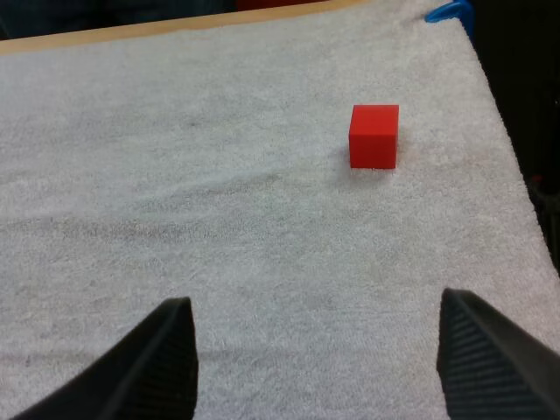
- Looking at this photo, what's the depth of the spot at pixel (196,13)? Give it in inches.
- I'd say 29.5in.
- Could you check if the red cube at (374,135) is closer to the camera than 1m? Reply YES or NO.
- YES
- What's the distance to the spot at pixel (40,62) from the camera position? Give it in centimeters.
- That's 65.4cm.
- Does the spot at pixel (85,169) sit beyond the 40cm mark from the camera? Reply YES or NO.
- YES
